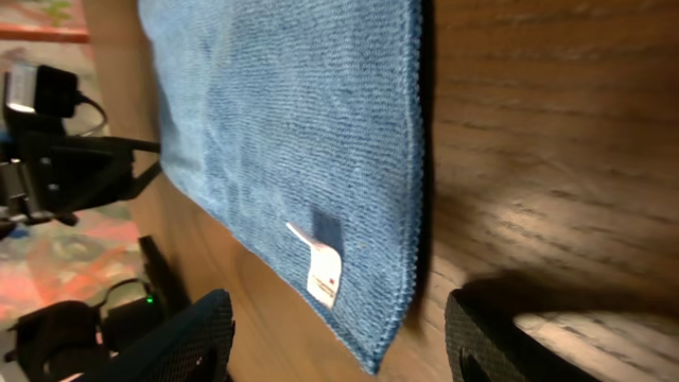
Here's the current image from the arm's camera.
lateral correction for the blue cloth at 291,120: left
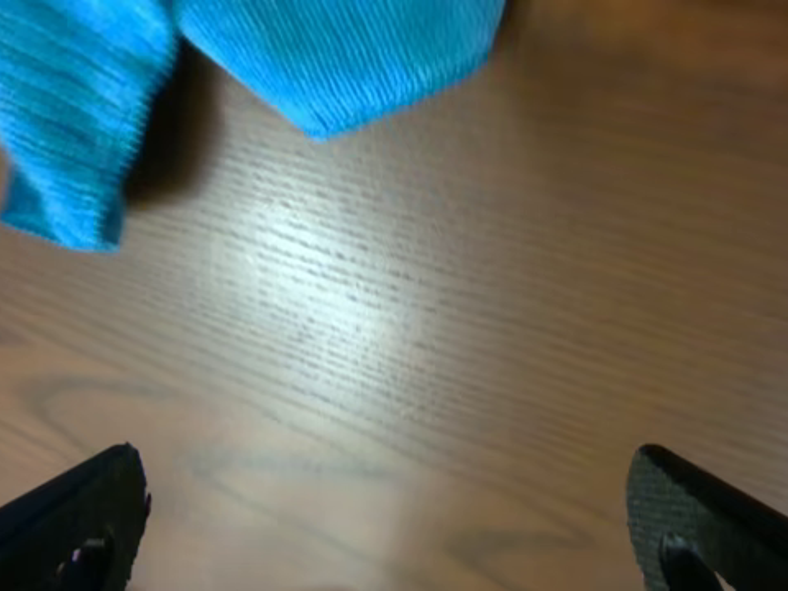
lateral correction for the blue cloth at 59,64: left
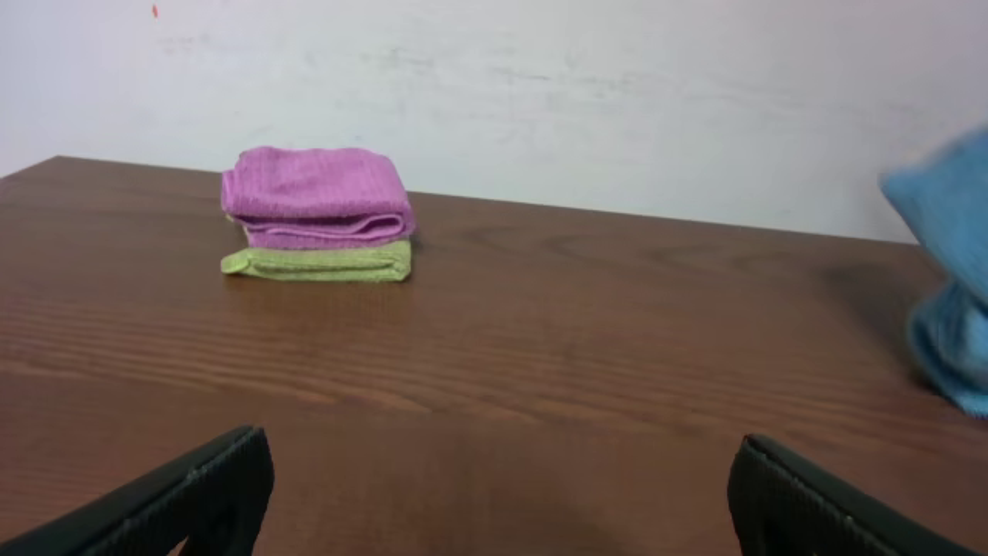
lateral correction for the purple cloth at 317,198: left
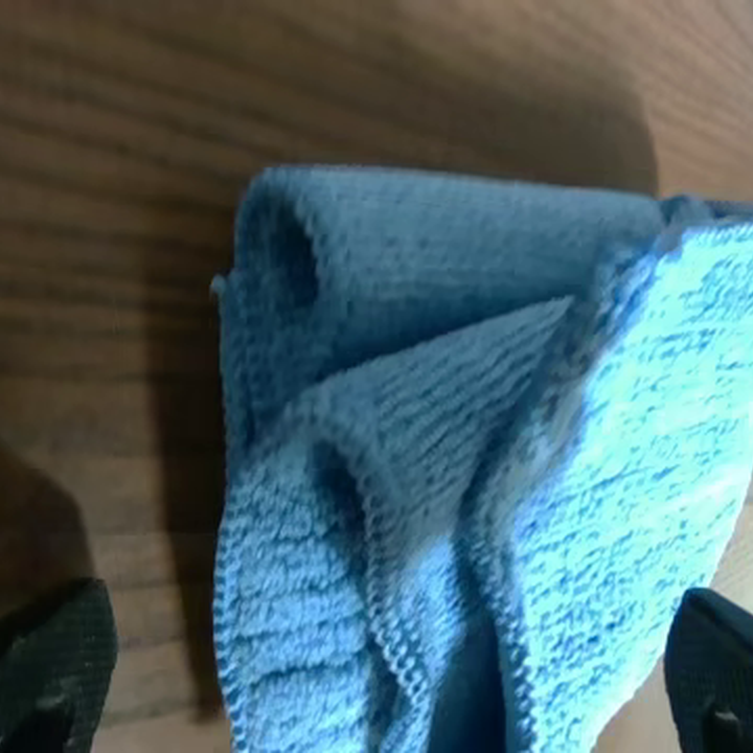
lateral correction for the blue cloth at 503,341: right
